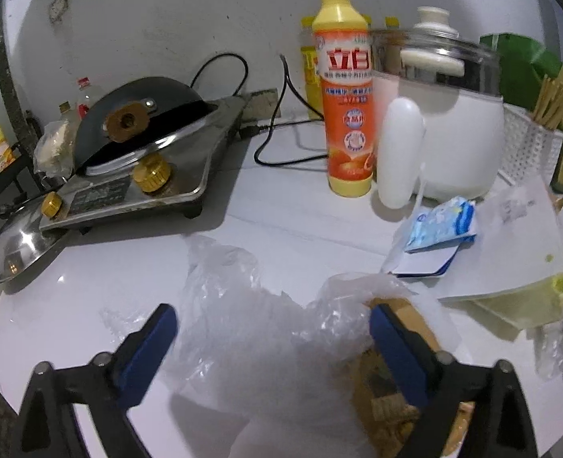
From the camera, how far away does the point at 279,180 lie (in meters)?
0.33

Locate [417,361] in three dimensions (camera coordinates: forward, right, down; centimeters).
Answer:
(6.3, 4.5, 4.2)

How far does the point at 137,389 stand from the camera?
0.198 ft

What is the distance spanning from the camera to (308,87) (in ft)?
1.58

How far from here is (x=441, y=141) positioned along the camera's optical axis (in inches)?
7.32

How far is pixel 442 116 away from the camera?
0.17 metres

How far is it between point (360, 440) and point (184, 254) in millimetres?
236

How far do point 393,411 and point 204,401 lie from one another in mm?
122

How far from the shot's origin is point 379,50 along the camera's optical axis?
0.19 m

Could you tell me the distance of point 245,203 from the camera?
30.2 centimetres

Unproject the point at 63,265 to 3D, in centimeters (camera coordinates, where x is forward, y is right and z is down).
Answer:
(27.1, -34.0, 5.5)

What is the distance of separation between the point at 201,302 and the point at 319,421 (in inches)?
5.35

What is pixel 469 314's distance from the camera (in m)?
0.15

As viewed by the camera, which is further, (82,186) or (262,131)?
(262,131)

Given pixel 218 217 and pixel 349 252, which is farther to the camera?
pixel 218 217

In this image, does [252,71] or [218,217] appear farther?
[252,71]

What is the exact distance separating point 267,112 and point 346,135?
39.3cm

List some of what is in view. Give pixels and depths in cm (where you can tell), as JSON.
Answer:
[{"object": "gas stove", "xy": [142, 179], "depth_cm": 21.3}, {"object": "brown snack wrapper", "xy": [371, 391], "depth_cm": 11.2}, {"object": "orange detergent bottle", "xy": [346, 95], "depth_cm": 20.0}, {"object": "blue-and-white packet", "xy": [442, 225], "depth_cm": 19.5}, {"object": "white countertop", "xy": [123, 267], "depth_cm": 24.9}, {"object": "crumpled clear plastic bag", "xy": [244, 324]}]
